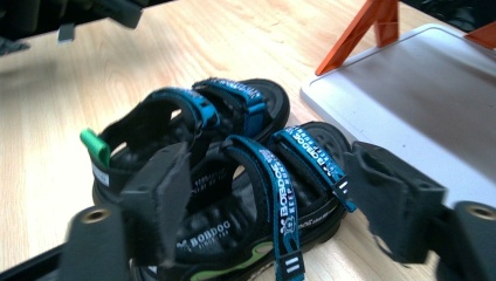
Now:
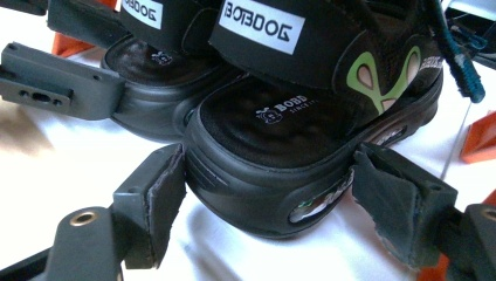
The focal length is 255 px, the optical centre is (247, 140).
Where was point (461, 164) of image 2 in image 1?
out of view
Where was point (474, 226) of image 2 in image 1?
on the gripper
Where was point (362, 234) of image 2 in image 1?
out of view
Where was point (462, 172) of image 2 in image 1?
out of view
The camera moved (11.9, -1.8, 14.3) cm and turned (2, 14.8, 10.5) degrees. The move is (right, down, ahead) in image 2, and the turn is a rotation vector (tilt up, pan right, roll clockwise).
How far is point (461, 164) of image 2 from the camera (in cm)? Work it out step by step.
Same point in image 1: out of view, so can't triangulate
Depth ≈ 14.5 cm
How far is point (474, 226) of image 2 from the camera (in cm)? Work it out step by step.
Same point in image 1: it moves with the camera, so can't triangulate
Depth ≈ 5.6 cm
